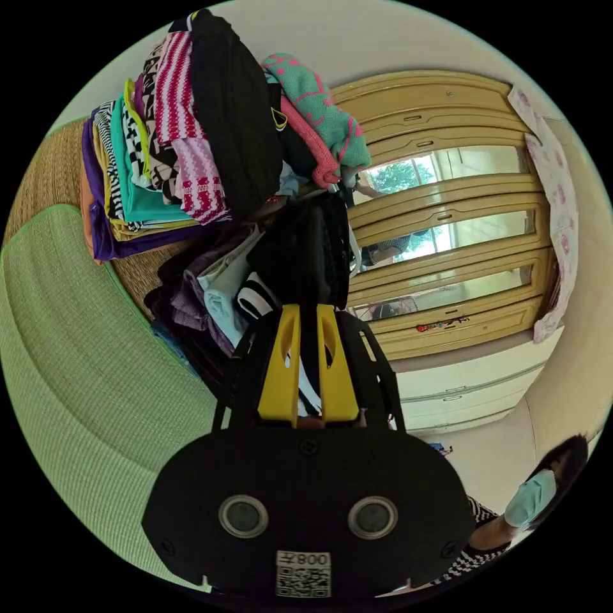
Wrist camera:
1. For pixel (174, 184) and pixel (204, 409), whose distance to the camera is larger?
Pixel (204, 409).
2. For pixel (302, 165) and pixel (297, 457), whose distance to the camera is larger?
Pixel (302, 165).
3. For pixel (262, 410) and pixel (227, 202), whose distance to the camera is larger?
Pixel (227, 202).
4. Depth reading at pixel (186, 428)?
Approximately 26.5 centimeters.
